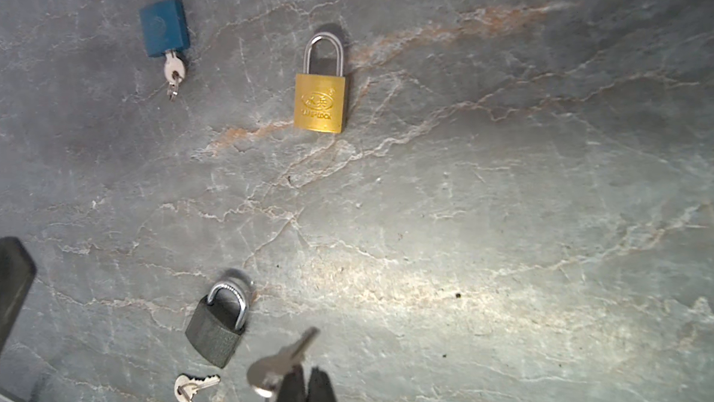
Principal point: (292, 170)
Question: Can you work out the 3D position of the key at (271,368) relative to the camera? Please use x right, y forward, z up and give the numbers in mm.
Answer: (-20, 239, -113)

